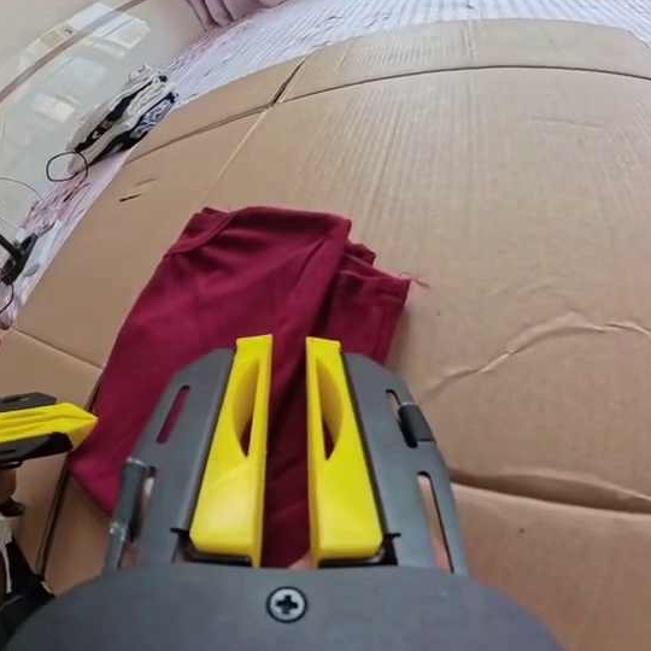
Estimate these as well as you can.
Q1. Report the depth value at point (27, 593).
A1. Measured from the camera, point (27, 593) is 33.2 centimeters away.

Q2. Tell me the distance between the camera and point (156, 362).
A2. The depth of point (156, 362) is 35.6 centimeters.

Q3. Please tell me the depth of point (434, 189) as seen from the camera.
A3. In camera coordinates, point (434, 189) has a depth of 37.4 centimeters.

Q4. Pick the farther one: point (275, 151) or point (341, 176).
A4. Of point (275, 151) and point (341, 176), the one sitting further away is point (275, 151).

